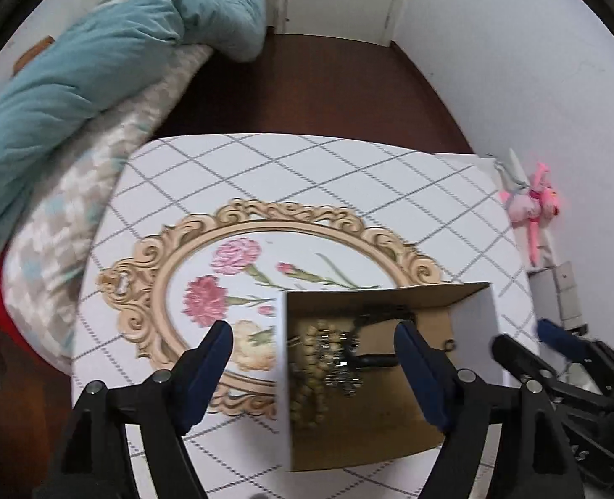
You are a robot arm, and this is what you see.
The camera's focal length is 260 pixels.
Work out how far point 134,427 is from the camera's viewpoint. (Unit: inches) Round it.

6

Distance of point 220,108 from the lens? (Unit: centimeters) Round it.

101

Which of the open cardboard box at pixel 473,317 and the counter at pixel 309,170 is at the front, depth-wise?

open cardboard box

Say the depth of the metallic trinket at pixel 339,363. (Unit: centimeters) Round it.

20

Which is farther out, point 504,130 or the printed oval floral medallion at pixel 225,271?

point 504,130

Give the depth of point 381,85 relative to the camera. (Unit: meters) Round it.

1.23

